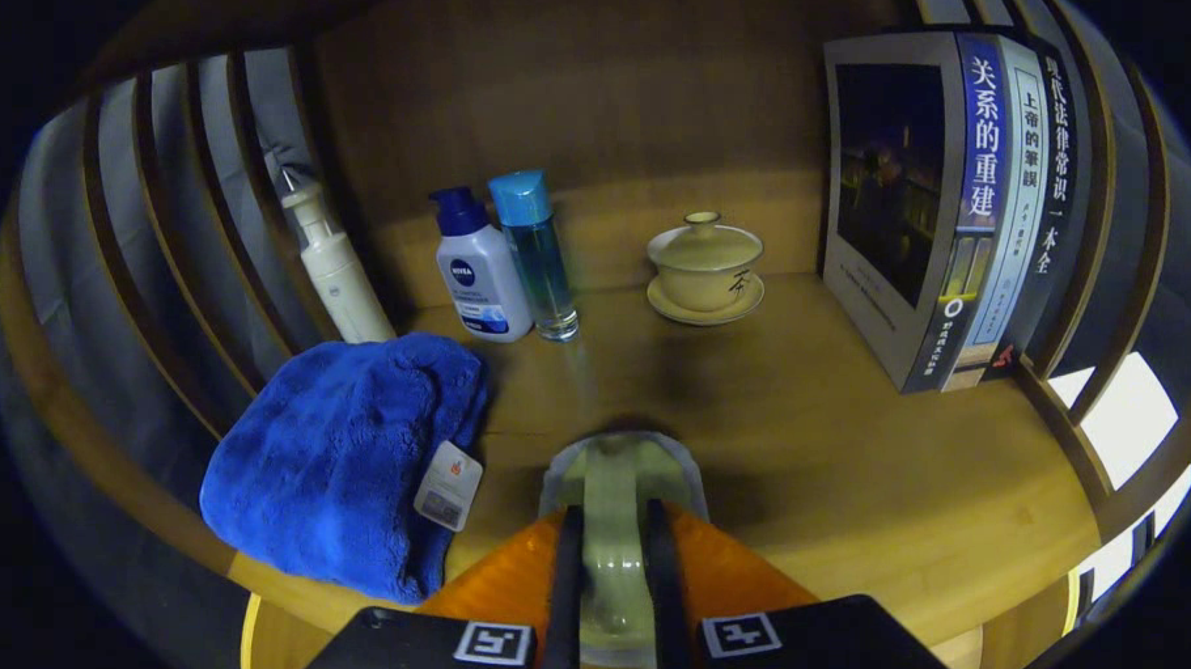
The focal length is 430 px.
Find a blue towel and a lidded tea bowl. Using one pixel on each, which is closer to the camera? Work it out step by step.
Blue towel: pixel (343, 458), depth: about 15.9 cm
Lidded tea bowl: pixel (704, 267), depth: about 27.0 cm
Comparison: 15.9 < 27.0
Closer to the camera: blue towel
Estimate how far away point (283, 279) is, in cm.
25.8
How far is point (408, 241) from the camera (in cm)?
36.5
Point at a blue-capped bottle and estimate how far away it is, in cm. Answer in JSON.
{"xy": [537, 253], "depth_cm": 27.7}
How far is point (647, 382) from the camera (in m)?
0.274
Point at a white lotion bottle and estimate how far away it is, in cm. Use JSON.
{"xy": [480, 275], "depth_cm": 29.1}
